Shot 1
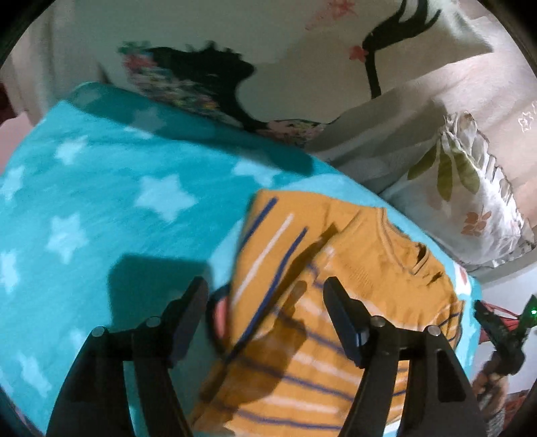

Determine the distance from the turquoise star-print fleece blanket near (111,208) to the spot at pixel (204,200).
9.4 cm
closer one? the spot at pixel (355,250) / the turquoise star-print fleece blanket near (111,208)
the turquoise star-print fleece blanket near (111,208)
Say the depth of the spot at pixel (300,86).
14.3 cm
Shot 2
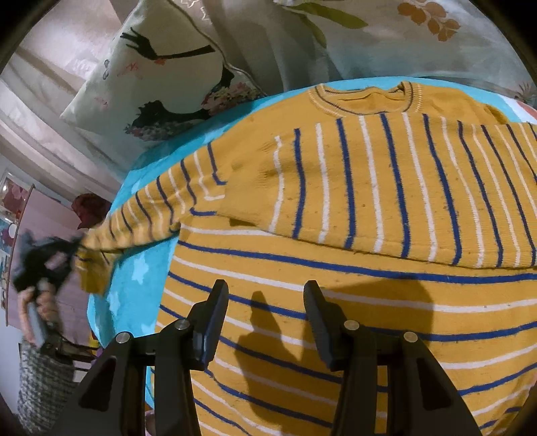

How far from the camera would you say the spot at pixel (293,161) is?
17.0 cm
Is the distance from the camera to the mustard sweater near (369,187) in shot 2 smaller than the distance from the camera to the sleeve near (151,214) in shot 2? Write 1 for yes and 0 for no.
1
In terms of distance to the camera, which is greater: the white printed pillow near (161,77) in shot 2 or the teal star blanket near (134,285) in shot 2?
the teal star blanket
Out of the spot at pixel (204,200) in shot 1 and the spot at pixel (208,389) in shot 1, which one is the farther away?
the spot at pixel (204,200) in shot 1
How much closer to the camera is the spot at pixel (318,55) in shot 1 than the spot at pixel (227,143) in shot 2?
14.2 cm
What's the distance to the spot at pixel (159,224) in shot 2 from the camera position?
25.7 cm
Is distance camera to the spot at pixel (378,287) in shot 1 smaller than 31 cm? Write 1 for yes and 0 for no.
1
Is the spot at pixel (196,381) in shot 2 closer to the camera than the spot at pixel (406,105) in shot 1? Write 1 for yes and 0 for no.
1
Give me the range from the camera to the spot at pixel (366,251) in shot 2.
13.1 cm
